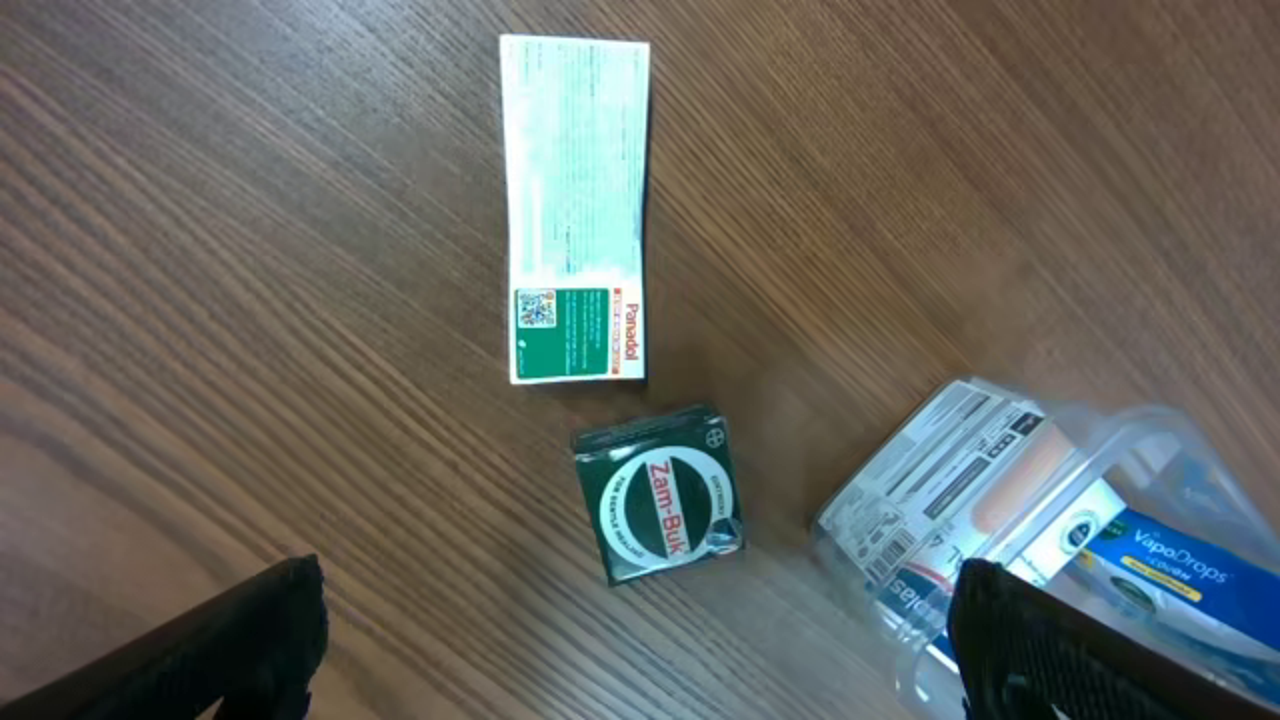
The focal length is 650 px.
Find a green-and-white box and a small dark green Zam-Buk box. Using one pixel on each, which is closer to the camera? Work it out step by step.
Green-and-white box: pixel (575, 81), depth ≈ 21.9 cm
Small dark green Zam-Buk box: pixel (655, 467), depth ≈ 25.8 cm
Depths: 21.9 < 25.8
Answer: green-and-white box
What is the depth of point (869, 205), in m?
0.278
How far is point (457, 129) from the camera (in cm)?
24.3
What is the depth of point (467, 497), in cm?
27.6
